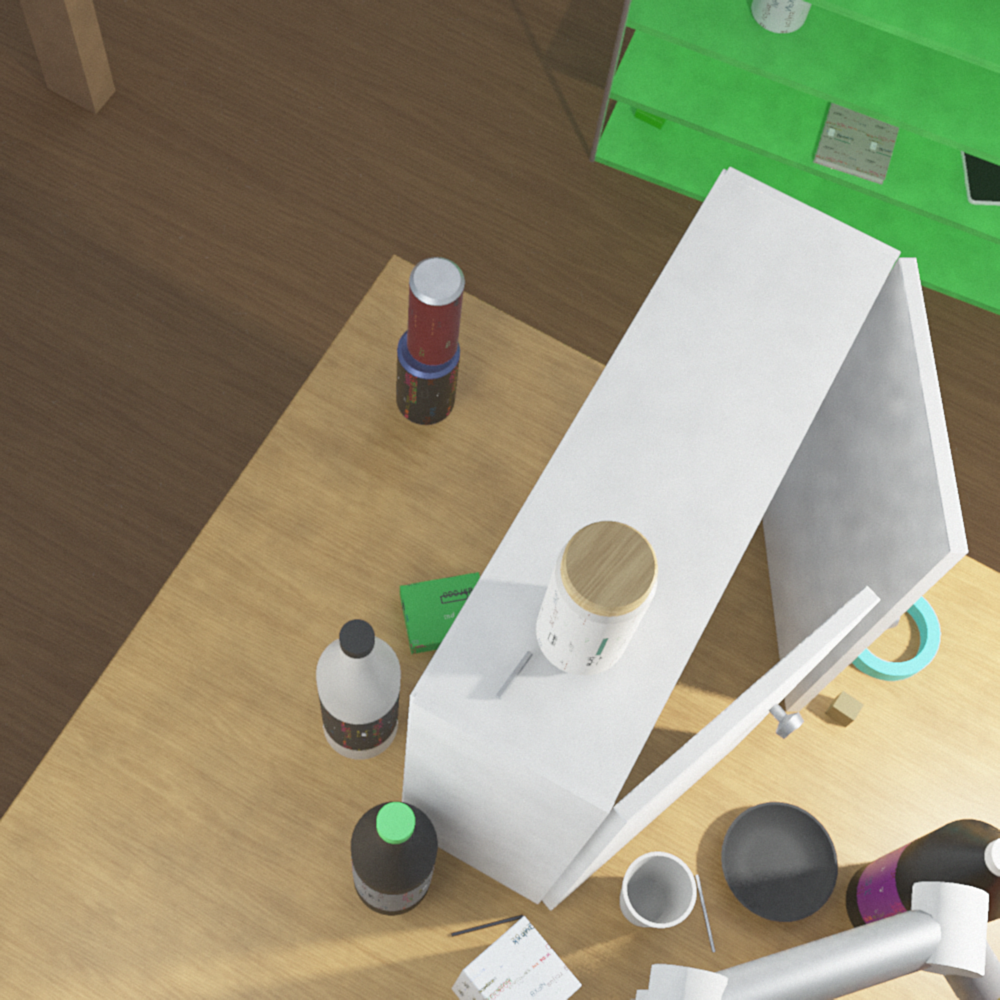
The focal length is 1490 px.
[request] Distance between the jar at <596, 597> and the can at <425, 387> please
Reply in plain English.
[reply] Around 68 centimetres.
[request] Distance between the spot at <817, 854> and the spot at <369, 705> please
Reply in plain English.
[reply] Around 50 centimetres.
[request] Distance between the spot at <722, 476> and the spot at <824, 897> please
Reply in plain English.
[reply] Around 56 centimetres.
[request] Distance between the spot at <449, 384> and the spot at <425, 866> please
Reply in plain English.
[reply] Around 53 centimetres.
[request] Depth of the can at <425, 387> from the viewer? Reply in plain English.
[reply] The camera is 156 centimetres from the can at <425, 387>.
